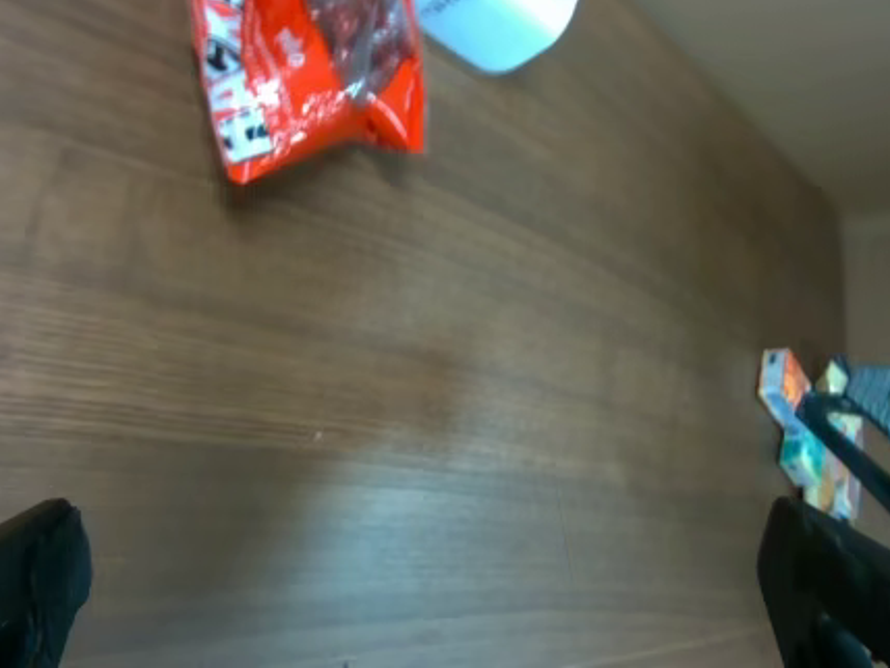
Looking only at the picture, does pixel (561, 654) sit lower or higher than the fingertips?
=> lower
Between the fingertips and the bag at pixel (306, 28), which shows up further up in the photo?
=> the bag at pixel (306, 28)
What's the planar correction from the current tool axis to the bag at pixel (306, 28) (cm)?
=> 4.7 left, 5.0 up
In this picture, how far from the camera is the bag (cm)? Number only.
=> 26.8
